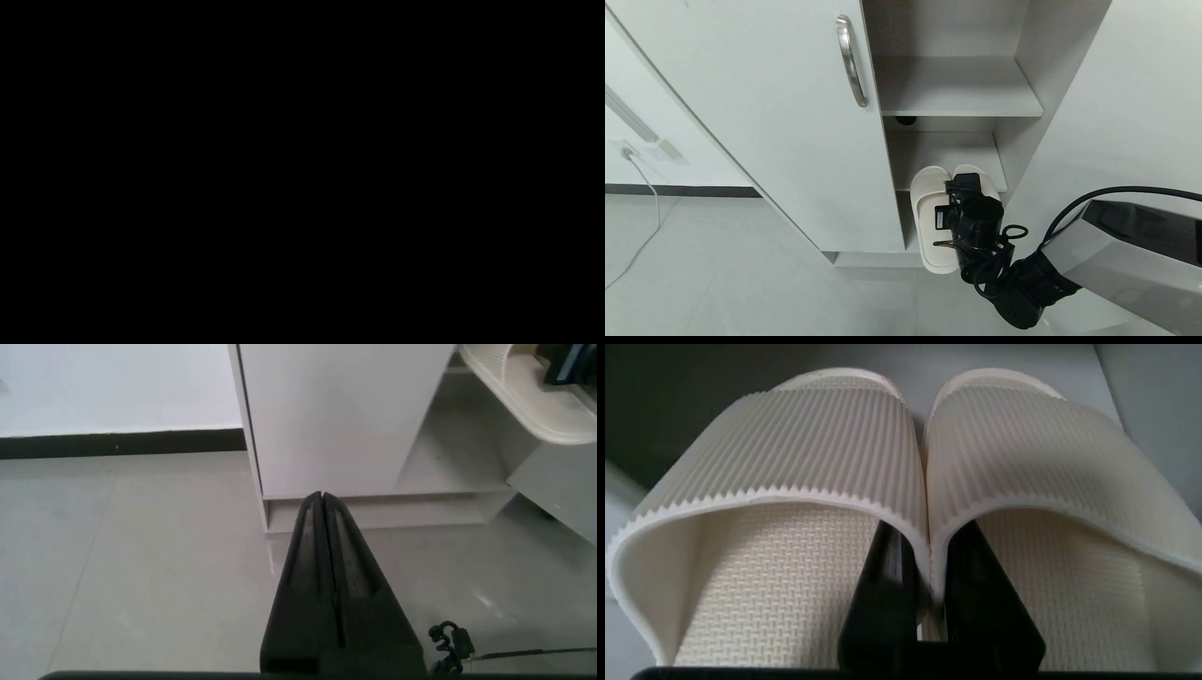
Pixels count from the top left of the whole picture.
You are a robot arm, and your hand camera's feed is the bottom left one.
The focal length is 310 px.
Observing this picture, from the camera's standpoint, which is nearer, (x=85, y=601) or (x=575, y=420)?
(x=575, y=420)

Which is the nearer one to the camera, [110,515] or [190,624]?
[190,624]

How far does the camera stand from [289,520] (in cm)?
70.3

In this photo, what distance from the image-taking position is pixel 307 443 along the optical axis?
18.47 inches

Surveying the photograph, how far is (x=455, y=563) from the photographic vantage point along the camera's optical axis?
673 mm

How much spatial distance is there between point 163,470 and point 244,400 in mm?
486

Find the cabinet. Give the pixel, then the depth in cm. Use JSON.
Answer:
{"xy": [373, 514], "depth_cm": 71.6}

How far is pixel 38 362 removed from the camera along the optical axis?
2.033 feet

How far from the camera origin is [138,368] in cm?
63.8

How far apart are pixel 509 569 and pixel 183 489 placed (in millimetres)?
789

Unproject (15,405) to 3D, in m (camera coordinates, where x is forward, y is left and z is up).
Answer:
(0.695, 0.643, 0.254)

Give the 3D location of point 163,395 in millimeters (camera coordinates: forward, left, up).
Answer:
(693, 300, 279)

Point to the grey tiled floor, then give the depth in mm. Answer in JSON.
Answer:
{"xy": [140, 559], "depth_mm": 669}

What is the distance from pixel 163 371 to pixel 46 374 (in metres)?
0.246

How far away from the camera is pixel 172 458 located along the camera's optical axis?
0.814 meters

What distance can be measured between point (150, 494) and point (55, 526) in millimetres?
222

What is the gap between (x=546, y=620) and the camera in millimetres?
609

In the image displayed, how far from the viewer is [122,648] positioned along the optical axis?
1.880ft
